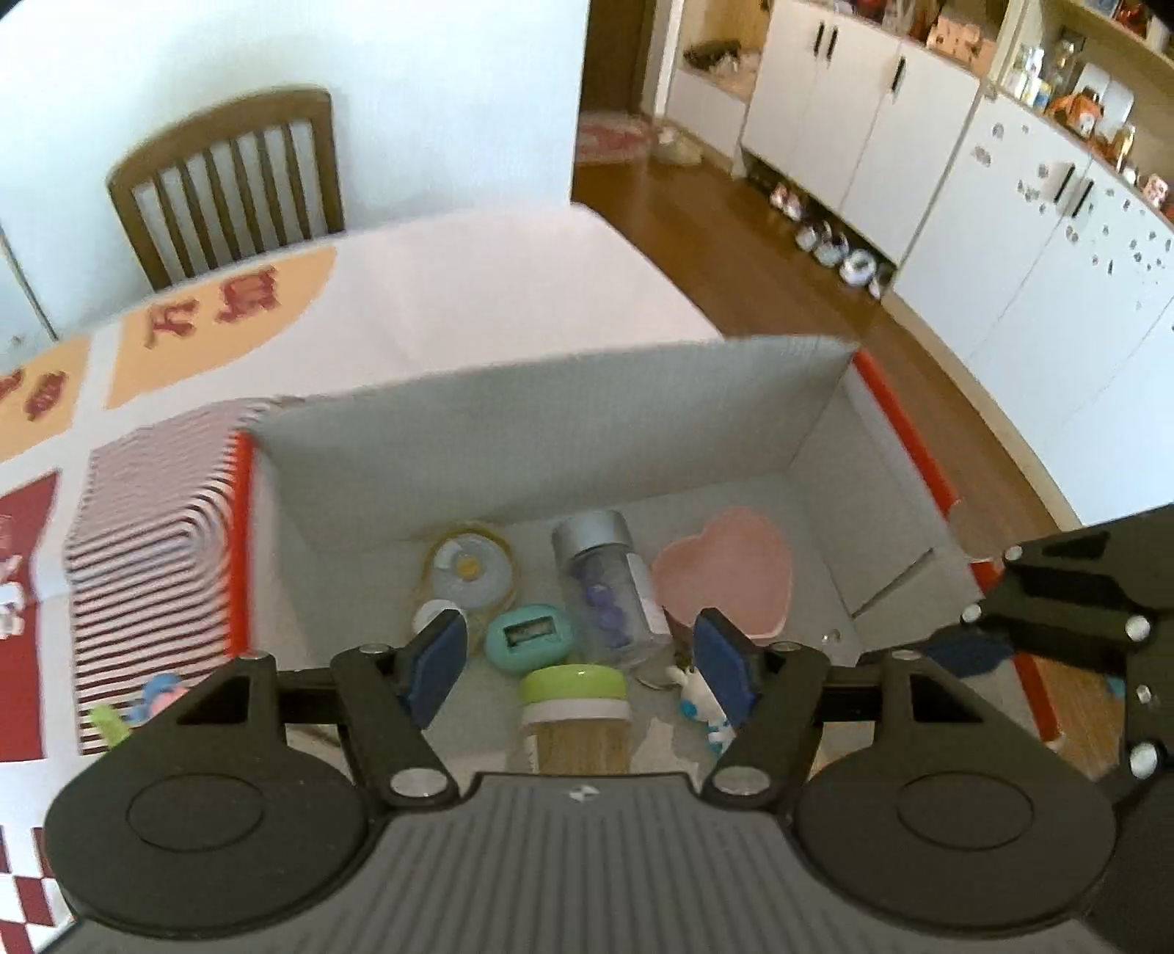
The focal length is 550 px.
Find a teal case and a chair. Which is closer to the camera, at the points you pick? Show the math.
Teal case: pixel (529, 635), depth ≈ 23.8 cm
Chair: pixel (253, 108), depth ≈ 67.5 cm
Compare the depths: 23.8 < 67.5
Answer: teal case
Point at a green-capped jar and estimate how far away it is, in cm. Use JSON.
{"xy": [577, 716], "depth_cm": 19.6}
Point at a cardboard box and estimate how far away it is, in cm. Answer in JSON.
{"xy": [558, 434], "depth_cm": 24.1}
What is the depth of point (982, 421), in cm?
148.0
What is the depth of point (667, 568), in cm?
25.9
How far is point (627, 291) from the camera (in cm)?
41.1
